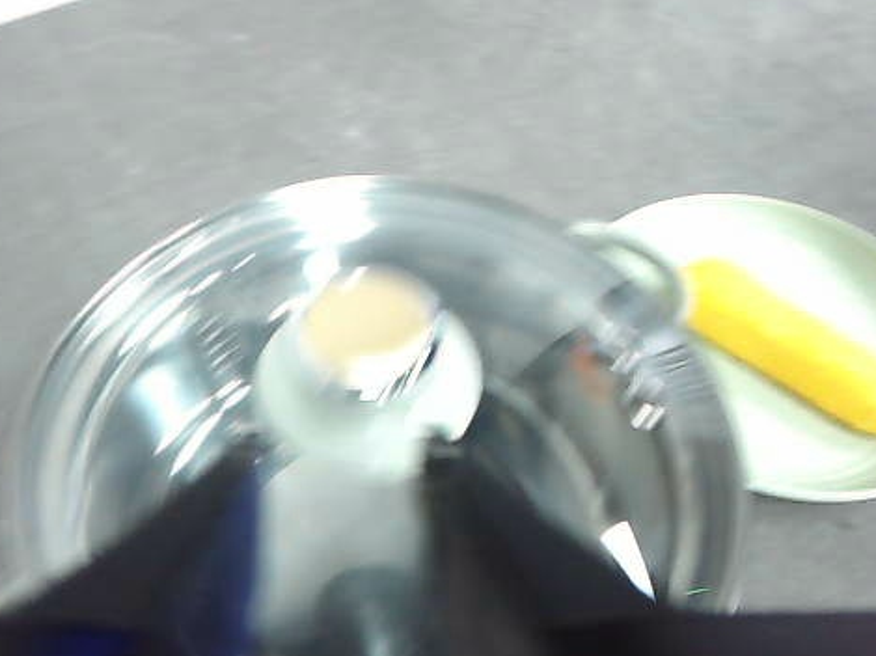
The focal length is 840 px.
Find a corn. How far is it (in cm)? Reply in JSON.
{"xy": [845, 379], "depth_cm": 41.2}
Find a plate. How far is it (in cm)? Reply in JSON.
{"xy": [845, 276], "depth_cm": 49.0}
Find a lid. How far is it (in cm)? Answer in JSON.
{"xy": [353, 319], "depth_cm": 24.7}
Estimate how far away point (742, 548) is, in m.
0.257
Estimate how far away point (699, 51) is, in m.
0.648
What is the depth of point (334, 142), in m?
0.594
